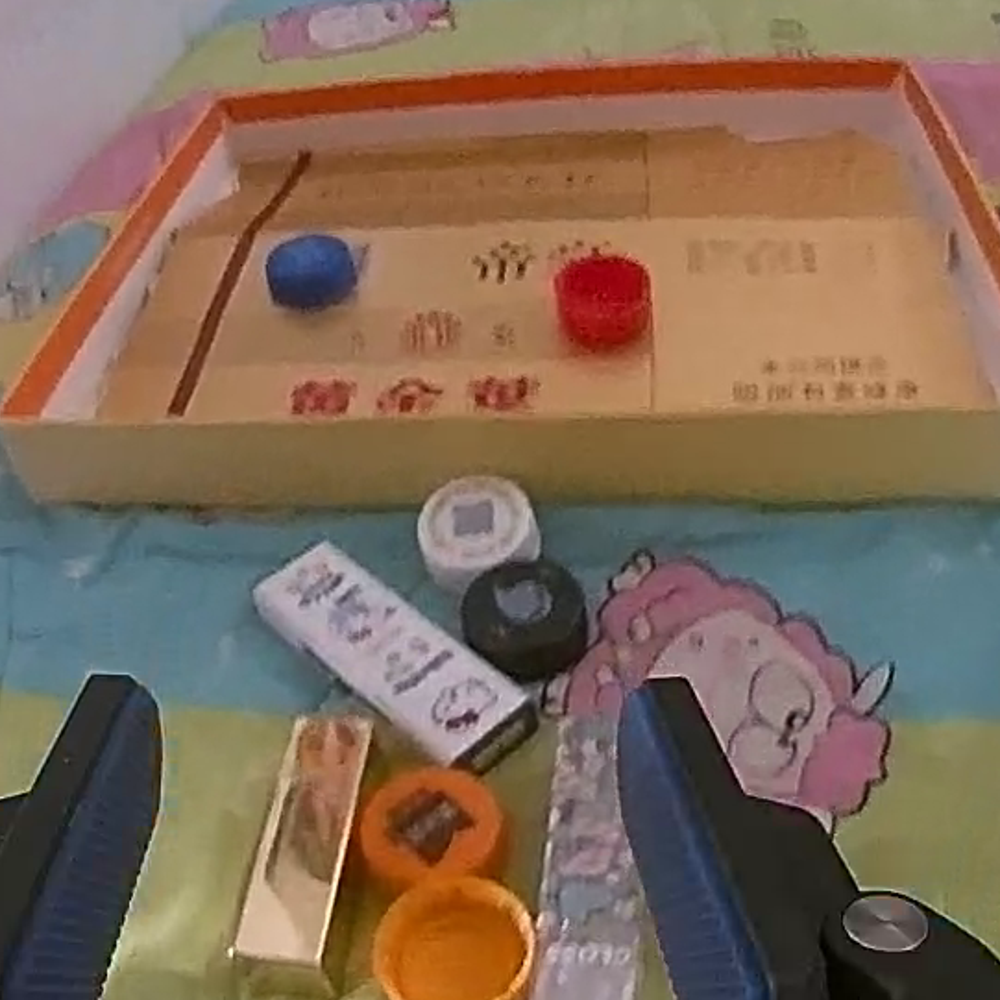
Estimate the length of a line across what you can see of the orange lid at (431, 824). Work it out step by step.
Real span ~ 3.0 cm
Endpoints: (359, 839), (502, 811)
Span in the image = sqrt((502 - 359)**2 + (839 - 811)**2) = 146 px
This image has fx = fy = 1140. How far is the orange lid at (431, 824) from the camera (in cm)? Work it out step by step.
Distance = focal length * real span / span in the image = 1140 * 3.0 / 146 = 23.4 cm
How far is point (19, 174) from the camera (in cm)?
50.8
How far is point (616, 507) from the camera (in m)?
0.292
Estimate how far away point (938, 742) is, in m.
0.223
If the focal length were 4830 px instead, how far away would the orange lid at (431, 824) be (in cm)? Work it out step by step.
Distance = focal length * real span / span in the image = 4830 * 3.0 / 146 = 99.2 cm
